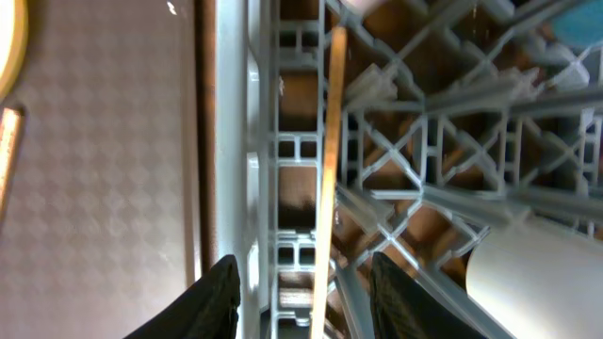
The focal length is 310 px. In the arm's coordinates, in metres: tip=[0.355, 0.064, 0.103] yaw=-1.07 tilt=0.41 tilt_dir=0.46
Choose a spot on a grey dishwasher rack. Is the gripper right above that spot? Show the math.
Grey dishwasher rack: pixel (282, 150)
Spot straight below the gripper: (296, 216)
Offset right in the picture ≈ -0.009 m
Offset up in the picture ≈ 0.044 m
Picture right, in the arm's axes = (cos(yaw), sin(yaw)) = (cos(-1.07), sin(-1.07)) = (0.480, -0.877)
Picture up, in the arm's axes = (-sin(yaw), cos(yaw)) = (0.877, 0.480)
Move = offset right × picture right + offset up × picture up = -0.009 × (0.480, -0.877) + 0.044 × (0.877, 0.480) = (0.034, 0.029) m
New position = tip + move = (0.355, 0.064) + (0.034, 0.029) = (0.389, 0.093) m
Length of the move = √(0.034² + 0.029²) = 0.045 m
Lined up (within 0.02 m)? 0.045 ≥ 0.02, so no
